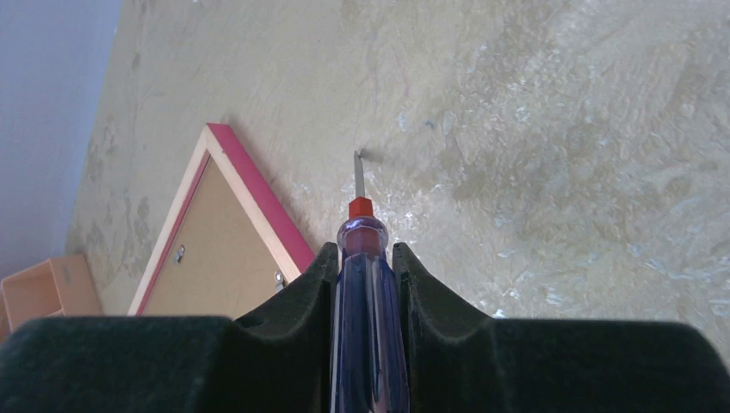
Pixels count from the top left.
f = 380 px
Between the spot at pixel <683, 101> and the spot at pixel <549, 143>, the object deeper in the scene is the spot at pixel <549, 143>.
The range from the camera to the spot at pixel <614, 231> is 15 centimeters.
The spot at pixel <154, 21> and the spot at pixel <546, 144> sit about 40 centimeters from each other.
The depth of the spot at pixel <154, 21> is 37 centimeters.
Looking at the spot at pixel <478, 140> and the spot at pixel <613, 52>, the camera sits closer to the spot at pixel <613, 52>.
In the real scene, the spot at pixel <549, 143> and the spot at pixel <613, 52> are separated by 4 centimeters, point to point.
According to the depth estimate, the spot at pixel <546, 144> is 16 centimeters from the camera.
